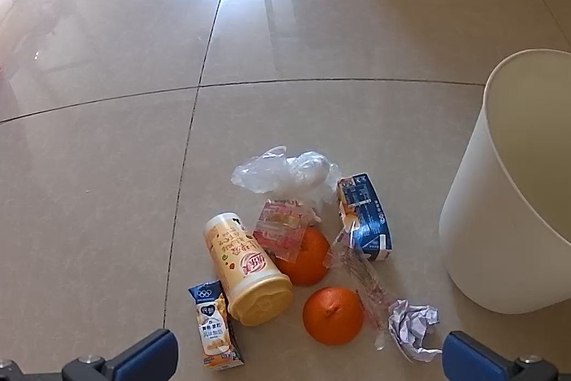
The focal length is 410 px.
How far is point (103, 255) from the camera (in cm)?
55.4
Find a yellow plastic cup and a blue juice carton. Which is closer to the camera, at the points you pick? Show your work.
Yellow plastic cup: at (256, 288), depth ≈ 45.0 cm
Blue juice carton: at (362, 213), depth ≈ 52.9 cm
Compare the depths: 45.0 < 52.9
Closer: yellow plastic cup
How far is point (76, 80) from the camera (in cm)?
69.9
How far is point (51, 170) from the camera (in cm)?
61.6
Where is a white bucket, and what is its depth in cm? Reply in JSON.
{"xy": [551, 208], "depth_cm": 49.0}
